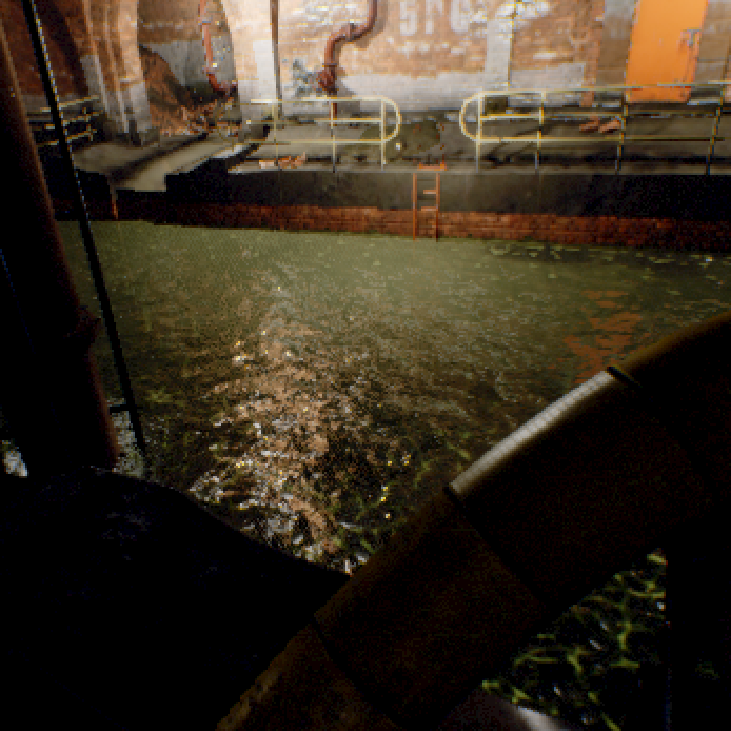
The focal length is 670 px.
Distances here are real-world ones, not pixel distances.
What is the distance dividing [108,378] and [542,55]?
39.6 feet

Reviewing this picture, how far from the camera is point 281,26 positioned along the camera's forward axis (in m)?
14.8

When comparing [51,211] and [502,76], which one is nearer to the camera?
[51,211]

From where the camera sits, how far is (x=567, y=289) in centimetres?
1301

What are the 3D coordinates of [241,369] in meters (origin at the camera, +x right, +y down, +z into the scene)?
(-3.06, 0.11, 16.13)

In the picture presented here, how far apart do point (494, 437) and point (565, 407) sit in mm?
12196

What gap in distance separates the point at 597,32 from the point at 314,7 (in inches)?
219

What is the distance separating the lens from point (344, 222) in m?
13.9

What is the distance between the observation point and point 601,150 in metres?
12.8

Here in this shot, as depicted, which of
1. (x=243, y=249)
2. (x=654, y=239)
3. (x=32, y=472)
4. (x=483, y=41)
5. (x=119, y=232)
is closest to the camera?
(x=32, y=472)

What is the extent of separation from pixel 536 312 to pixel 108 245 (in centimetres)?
1031

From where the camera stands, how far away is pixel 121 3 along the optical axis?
15.8 metres

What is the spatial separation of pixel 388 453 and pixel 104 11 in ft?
40.7

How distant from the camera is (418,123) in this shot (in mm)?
14601

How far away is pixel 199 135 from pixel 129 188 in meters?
3.91

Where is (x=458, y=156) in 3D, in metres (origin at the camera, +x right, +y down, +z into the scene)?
(1.68, -3.93, 13.37)

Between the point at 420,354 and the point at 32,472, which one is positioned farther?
the point at 420,354

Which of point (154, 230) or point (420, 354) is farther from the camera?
point (154, 230)

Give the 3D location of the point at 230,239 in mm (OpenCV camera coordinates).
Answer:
(-3081, -2830, 15064)

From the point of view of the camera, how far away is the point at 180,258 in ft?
52.7

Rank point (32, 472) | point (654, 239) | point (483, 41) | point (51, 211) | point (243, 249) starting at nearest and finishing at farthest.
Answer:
point (51, 211) → point (32, 472) → point (654, 239) → point (483, 41) → point (243, 249)

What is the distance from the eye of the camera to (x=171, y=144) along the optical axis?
17.9 metres

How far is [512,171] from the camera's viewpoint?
12513mm
